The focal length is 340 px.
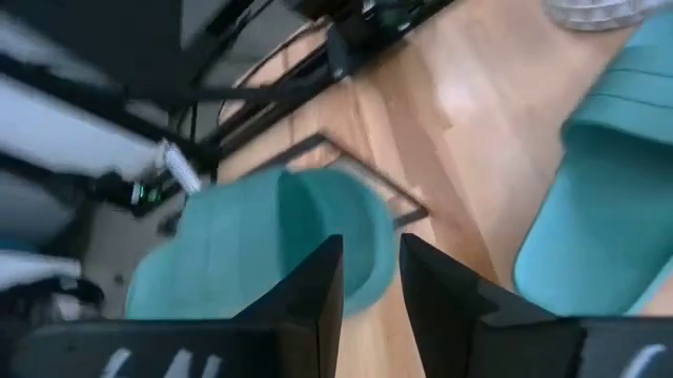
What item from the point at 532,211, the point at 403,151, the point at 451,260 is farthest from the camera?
the point at 403,151

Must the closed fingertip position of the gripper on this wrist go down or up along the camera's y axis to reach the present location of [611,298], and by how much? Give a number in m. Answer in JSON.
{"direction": "down", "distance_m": 0.056}

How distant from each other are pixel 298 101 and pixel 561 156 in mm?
385

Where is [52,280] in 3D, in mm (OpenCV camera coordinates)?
(-1942, 618, 2276)

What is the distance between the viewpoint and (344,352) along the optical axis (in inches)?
14.49

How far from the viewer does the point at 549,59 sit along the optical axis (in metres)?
0.343

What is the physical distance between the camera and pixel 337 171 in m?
0.219

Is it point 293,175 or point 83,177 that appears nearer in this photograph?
point 293,175

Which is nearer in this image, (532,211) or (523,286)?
(523,286)

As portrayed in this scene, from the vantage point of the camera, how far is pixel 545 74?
1.113 ft

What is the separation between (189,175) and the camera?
23.55 inches

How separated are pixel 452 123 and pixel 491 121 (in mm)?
43

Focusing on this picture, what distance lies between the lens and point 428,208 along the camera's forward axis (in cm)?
36.6

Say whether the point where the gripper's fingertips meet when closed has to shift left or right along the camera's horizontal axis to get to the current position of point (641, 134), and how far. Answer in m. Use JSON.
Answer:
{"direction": "right", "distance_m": 0.186}

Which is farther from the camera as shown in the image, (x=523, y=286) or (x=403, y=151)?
(x=403, y=151)

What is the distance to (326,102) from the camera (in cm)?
53.3

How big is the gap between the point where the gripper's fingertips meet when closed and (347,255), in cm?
8.6

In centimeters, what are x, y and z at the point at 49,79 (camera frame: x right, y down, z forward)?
(-39.2, -14.9, 45.6)

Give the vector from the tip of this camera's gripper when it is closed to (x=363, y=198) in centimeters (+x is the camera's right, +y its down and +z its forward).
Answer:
(0.3, -1.3, 9.0)

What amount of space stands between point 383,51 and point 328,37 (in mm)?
102

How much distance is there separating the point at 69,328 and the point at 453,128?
38.9 centimetres

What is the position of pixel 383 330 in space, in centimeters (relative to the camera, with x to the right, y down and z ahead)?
(4.4, 14.5, 35.0)

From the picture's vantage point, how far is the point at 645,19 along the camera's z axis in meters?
0.294

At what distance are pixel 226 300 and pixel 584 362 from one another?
18.4 centimetres

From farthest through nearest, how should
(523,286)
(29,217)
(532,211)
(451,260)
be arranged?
(29,217) → (532,211) → (523,286) → (451,260)

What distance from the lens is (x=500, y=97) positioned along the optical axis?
361 millimetres

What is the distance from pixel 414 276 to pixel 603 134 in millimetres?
259
